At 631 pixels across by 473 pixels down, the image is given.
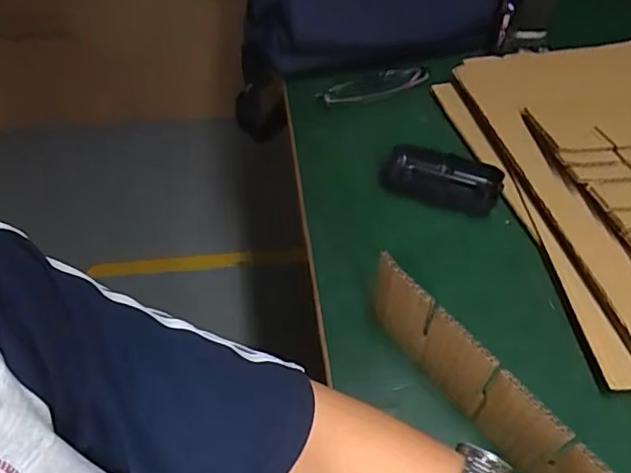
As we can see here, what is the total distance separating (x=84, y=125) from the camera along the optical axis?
4.910 feet

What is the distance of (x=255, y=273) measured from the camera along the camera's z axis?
1.329m

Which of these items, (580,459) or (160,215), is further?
(160,215)

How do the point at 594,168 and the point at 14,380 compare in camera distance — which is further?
the point at 594,168

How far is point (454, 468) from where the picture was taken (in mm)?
302

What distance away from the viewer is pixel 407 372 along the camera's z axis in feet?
1.463

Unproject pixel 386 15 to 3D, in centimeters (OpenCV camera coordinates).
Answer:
(10.2, -31.5, 80.0)

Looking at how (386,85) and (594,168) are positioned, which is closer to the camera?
(594,168)

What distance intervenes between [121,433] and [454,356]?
0.225 meters

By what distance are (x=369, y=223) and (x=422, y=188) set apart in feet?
0.205

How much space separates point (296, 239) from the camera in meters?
1.135

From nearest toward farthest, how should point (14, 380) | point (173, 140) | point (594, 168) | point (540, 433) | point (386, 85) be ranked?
point (14, 380), point (540, 433), point (594, 168), point (386, 85), point (173, 140)

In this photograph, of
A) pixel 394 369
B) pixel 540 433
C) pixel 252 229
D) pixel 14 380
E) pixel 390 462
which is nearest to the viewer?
pixel 14 380

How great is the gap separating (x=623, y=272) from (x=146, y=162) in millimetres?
1185

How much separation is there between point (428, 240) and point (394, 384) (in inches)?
5.80

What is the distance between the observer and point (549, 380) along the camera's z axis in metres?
0.445

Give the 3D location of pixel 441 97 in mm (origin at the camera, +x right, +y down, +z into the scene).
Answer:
(139, -153, 616)

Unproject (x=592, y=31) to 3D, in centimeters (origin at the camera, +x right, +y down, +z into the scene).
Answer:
(36.1, -26.8, 73.0)

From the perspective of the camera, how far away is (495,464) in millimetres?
314

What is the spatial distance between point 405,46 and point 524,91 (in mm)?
137

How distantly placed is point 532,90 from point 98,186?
117.5 cm

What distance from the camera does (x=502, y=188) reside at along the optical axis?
1.712 feet

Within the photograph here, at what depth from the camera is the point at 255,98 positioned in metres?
0.811
